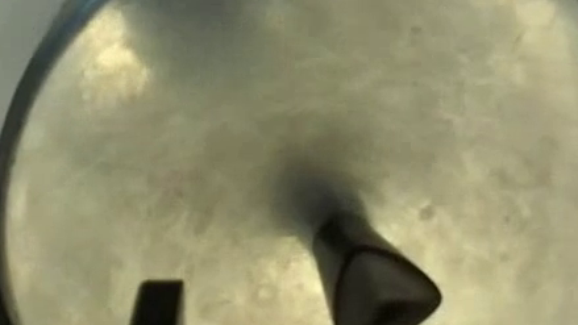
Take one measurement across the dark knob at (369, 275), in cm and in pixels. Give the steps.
Physical size ~ 1.7 cm
Edge pixels: (332, 313), (395, 250)
Size in pixels = sqrt((395 - 332)**2 + (313 - 250)**2) = 89 px
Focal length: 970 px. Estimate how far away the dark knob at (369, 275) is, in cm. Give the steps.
Distance = focal length * physical size / size in pixels = 970 * 1.7 / 89 = 18.5 cm
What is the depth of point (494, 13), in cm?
20.8
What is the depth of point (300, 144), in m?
0.21
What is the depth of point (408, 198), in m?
0.22
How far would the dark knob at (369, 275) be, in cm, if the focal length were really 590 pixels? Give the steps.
Distance = focal length * physical size / size in pixels = 590 * 1.7 / 89 = 11.3 cm
